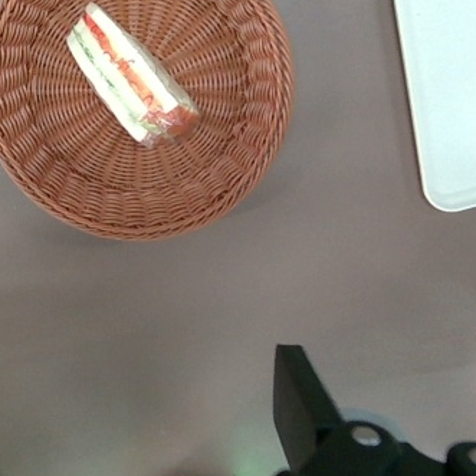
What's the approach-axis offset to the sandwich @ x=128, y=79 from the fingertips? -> Approx. 32.4 centimetres.
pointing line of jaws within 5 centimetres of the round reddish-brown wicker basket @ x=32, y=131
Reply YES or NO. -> NO
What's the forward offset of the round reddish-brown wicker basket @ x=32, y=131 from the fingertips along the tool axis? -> It's 41.1 centimetres.
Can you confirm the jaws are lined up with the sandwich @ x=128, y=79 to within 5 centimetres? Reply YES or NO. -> NO
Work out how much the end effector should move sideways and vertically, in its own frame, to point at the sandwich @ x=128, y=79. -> It's 0.9 centimetres left and 7.9 centimetres up in the gripper's frame.
